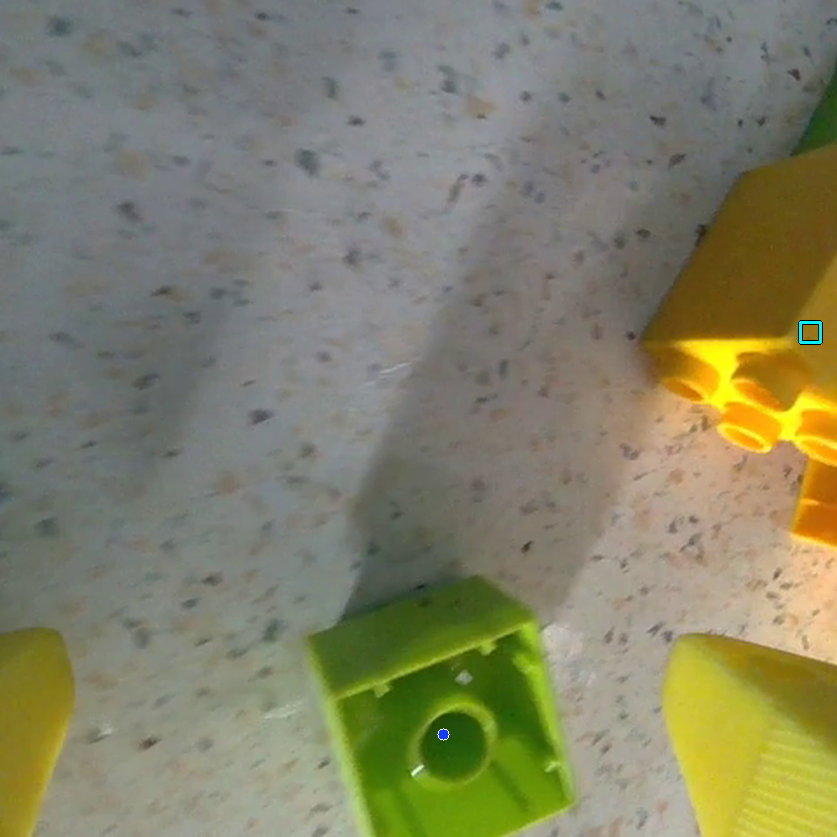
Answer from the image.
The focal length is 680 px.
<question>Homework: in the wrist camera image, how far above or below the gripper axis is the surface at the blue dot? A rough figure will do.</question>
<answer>About 14 millimetres down.</answer>
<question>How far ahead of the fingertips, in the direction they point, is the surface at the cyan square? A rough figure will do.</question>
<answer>About 22 millimetres along the axis.</answer>
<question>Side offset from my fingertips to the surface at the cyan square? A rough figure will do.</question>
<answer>Maybe 61 millimetres right.</answer>
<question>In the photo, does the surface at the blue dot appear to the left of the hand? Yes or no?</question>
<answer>No.</answer>
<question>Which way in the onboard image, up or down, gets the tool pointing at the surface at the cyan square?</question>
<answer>Shift up, then it points at the surface at the cyan square.</answer>
